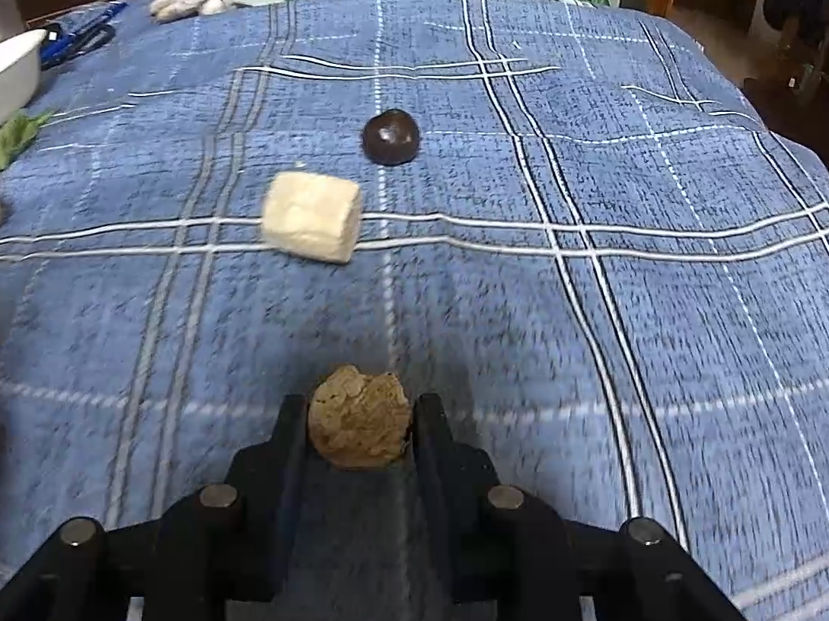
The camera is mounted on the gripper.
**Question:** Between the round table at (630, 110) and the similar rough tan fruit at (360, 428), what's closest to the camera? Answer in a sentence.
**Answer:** The similar rough tan fruit is the nearer one.

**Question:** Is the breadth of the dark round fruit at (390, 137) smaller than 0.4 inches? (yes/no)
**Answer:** No

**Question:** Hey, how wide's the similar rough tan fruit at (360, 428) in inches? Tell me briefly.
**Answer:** Around 0.9 inches across.

